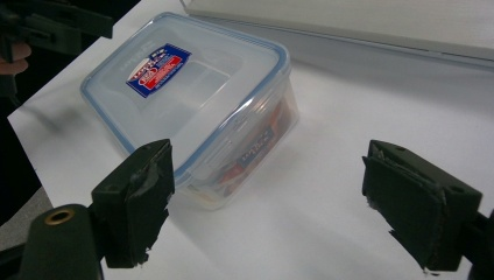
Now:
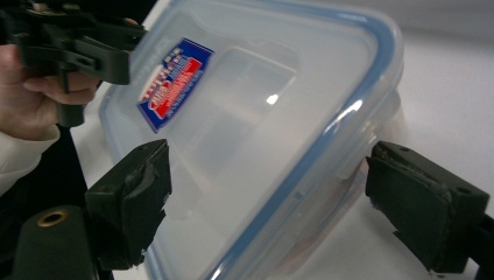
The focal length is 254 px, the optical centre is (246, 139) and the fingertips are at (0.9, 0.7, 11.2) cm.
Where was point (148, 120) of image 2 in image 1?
[138, 91]
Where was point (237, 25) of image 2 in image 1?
[205, 39]
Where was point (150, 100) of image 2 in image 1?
[139, 79]
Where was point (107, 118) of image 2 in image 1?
[90, 93]
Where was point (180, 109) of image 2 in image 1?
[164, 84]
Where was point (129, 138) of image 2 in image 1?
[120, 105]
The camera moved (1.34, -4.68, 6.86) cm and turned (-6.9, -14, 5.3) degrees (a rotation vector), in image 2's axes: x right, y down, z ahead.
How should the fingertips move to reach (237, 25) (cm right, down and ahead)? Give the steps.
Same point in image 1: (205, 39)
Lens distortion: small
Corrected for the turn = (205, 39) rotated by (6.9, 14, -5.3) degrees = (256, 5)
Shift in y = 5 - 25 = -20 px
Pixels from centre = 5 - 139 = -134 px
Depth = (focal length × move down - pixels from centre × move ahead) / shift = (254 × (-4.68) - (-134) × 6.86) / (-20) = (-1188.72 - (-919.24)) / (-20) = -269.48 / (-20) = 13.5 cm
Right of the camera = (x - centre x) × depth / focal length = (237 - 246) × 13.5 / 254 = -0.5 cm
Down from the camera = (y - centre y) × depth / focal length = (25 - 139) × 13.5 / 254 = -6.1 cm
Offset = (right, down, depth) - fingertips = (-0.5, -6.1, 13.5) - (0.9, 0.7, 11.2) = (-1.4, -6.8, 2.3) cm
Between the fingers? no
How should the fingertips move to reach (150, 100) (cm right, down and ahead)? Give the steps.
Same point in image 1: (139, 79)
Lens distortion: small
Corrected for the turn = (139, 79) rotated by (6.9, 14, -5.3) degrees = (198, 58)
Shift in x = 198 - 150 = 48 px
Pixels from centre = 198 - 246 = -48 px
Depth = (focal length × move right - pixels from centre × move ahead) / shift = (254 × 1.34 - (-48) × 6.86) / 48 = (340.36 - (-329.28)) / 48 = 669.64 / 48 = 14.0 cm
Right of the camera = (x - centre x) × depth / focal length = (150 - 246) × 14.0 / 254 = -5.3 cm
Down from the camera = (y - centre y) × depth / focal length = (100 - 139) × 14.0 / 254 = -2.1 cm
Offset = (right, down, depth) - fingertips = (-5.3, -2.1, 14.0) - (0.9, 0.7, 11.2) = (-6.2, -2.8, 2.8) cm
Between the fingers? no
